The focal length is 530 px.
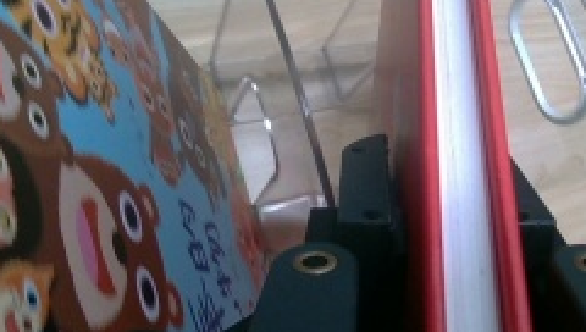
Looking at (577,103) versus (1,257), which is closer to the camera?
(1,257)

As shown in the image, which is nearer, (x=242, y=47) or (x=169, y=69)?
(x=169, y=69)

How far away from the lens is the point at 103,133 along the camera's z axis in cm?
12.9

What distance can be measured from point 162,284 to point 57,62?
0.056 meters

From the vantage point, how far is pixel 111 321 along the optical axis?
104 mm

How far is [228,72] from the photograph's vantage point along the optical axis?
1.122 ft

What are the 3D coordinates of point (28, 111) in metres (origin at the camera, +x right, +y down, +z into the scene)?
(-0.045, -0.009, 0.099)

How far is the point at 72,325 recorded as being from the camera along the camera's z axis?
91 mm

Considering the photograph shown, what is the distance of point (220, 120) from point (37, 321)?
22.5 cm

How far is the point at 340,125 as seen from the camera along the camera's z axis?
0.365 meters

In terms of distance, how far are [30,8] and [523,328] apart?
0.107 m

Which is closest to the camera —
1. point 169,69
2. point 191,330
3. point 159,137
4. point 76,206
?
point 76,206

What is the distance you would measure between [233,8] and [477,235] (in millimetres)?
241

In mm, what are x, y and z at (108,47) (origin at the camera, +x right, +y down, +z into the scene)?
(-49, -32, 152)

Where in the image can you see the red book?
(457,64)

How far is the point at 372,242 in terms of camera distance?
7.9 cm

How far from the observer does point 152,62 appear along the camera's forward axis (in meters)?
0.194

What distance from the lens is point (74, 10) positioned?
0.135 meters

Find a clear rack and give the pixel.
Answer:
(570, 52)
